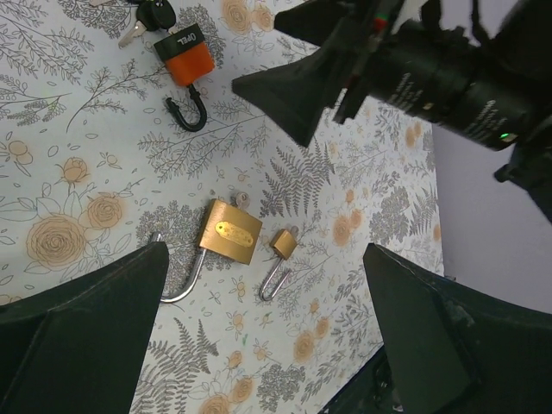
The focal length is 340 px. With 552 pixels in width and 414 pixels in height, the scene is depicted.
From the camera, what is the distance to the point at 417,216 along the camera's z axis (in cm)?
68.1

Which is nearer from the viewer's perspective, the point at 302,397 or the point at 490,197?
the point at 302,397

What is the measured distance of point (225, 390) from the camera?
14.27 inches

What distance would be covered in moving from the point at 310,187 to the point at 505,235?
1.746 feet

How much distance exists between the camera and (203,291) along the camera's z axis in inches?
13.48

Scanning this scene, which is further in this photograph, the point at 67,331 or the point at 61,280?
the point at 61,280

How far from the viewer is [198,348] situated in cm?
33.9

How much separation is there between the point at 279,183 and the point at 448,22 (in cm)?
56.4

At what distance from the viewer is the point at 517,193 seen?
681 millimetres

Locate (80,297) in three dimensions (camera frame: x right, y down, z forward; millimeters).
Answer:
(-48, 22, 86)

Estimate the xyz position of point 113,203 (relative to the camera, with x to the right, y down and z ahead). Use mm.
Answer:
(-130, -5, 281)

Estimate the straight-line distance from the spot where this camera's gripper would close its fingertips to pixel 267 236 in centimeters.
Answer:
25.2

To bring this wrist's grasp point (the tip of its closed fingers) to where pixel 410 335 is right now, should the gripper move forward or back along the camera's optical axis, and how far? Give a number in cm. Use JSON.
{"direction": "back", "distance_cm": 4.5}

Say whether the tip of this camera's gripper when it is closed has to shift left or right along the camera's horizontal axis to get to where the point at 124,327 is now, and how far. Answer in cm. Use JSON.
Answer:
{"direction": "left", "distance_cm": 4.5}

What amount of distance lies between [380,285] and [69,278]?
9.35 inches

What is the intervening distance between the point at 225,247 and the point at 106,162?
0.134 metres

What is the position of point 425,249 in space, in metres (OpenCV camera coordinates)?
(0.330, 0.083, 0.711)

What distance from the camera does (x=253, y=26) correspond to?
38.1 cm

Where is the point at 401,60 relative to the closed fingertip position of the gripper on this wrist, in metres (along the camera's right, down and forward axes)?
(0.087, -0.115, 0.068)

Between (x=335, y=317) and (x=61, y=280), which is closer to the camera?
(x=61, y=280)

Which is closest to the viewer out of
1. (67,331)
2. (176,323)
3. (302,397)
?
(67,331)

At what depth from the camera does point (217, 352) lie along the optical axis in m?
0.355

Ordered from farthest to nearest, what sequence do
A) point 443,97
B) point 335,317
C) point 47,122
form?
point 335,317, point 47,122, point 443,97

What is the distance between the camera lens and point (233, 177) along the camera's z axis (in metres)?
0.365

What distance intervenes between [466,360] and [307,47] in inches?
17.54

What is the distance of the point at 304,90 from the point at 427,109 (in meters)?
0.087

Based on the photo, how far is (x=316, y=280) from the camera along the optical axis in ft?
1.527
